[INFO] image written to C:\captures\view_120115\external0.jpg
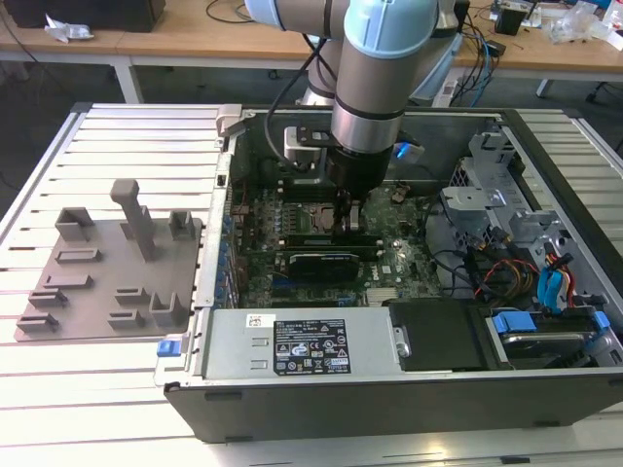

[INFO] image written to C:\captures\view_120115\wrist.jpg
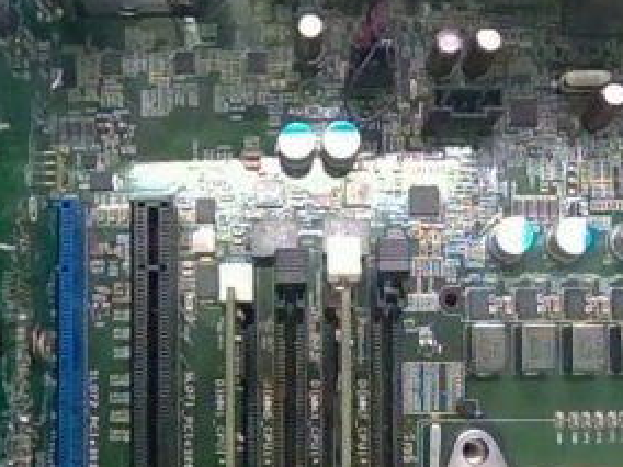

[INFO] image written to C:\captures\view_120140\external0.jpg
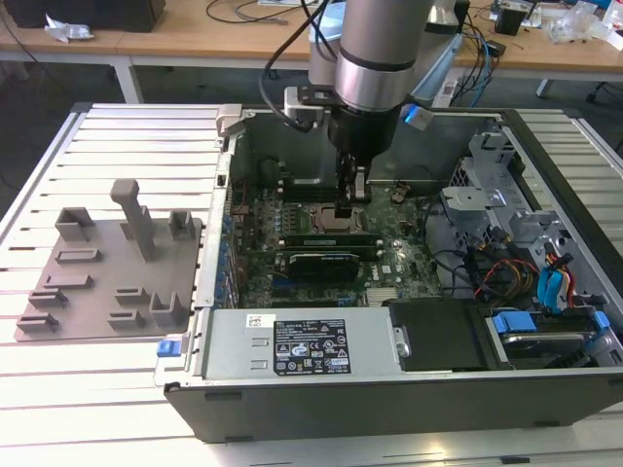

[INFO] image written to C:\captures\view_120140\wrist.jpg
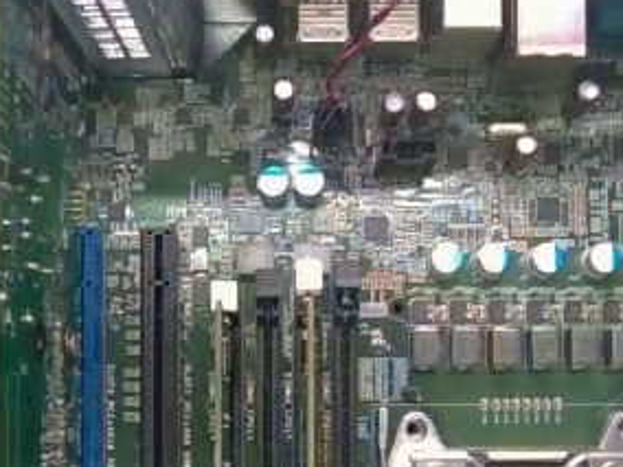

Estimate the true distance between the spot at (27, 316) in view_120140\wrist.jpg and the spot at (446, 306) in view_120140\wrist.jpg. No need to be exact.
4 inches
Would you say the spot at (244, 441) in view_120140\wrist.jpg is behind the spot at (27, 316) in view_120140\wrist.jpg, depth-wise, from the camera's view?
yes
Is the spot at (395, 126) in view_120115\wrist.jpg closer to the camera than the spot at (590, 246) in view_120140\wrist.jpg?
yes
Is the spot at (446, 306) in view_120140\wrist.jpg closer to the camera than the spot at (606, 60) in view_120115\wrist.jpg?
no
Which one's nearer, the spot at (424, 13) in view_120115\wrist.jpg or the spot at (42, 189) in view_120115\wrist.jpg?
the spot at (42, 189) in view_120115\wrist.jpg
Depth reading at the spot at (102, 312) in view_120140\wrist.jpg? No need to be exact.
9 inches
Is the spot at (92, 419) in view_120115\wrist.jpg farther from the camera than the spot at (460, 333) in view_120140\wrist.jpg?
no
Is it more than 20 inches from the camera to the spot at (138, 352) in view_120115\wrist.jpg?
no
